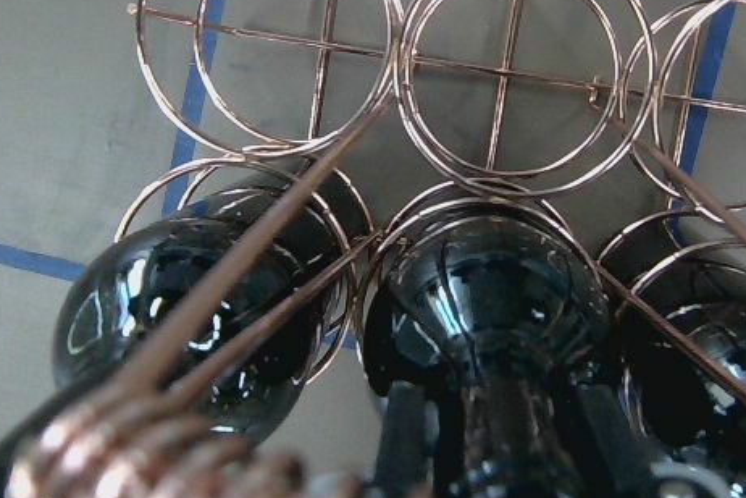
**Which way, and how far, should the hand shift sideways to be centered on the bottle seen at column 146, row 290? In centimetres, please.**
left: 9.4 centimeters

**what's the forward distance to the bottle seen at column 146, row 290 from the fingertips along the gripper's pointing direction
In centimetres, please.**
4.7 centimeters

